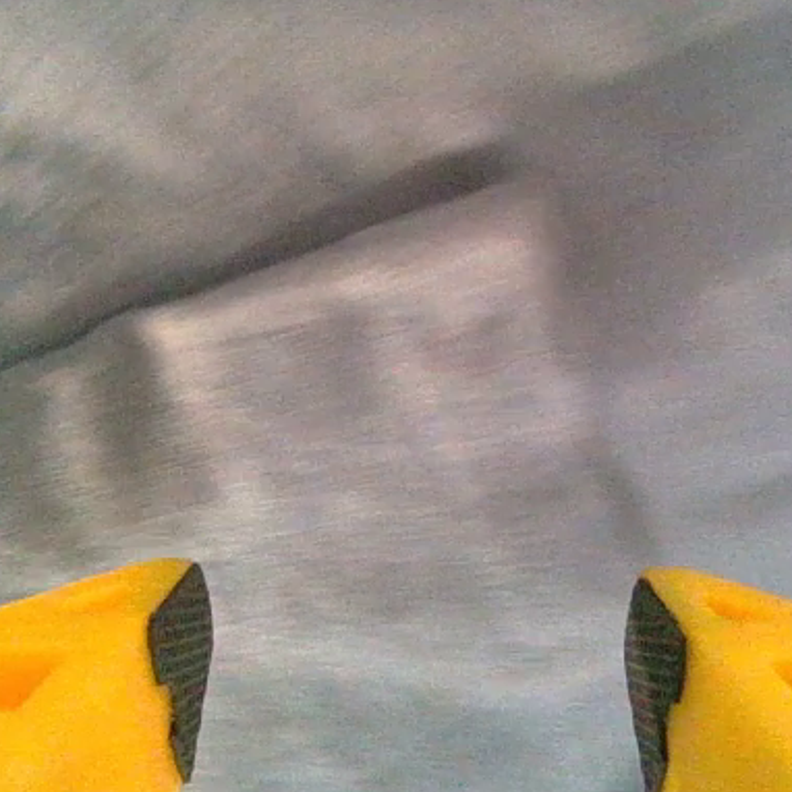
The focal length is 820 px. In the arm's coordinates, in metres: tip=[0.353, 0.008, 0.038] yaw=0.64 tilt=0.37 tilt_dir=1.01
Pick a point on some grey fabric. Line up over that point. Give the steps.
Grey fabric: at (463, 415)
Spot straight below the gripper: (352, 487)
Gap right in the picture ≈ 0.017 m
Gap up in the picture ≈ 0.009 m
Picture right, in the arm's axes = (cos(yaw), sin(yaw)) = (cos(0.64), sin(0.64)) = (0.802, 0.597)
Picture up, in the arm's axes = (-sin(yaw), cos(yaw)) = (-0.597, 0.802)
Move = gap right × picture right + gap up × picture up = 0.017 × (0.802, 0.597) + 0.009 × (-0.597, 0.802) = (0.008, 0.017) m
New position = tip + move = (0.353, 0.008) + (0.008, 0.017) = (0.361, 0.025) m
Length of the move = √(0.008² + 0.017²) = 0.019 m
Already lined up (within 0.02 m)? 0.019 < 0.02, so yes
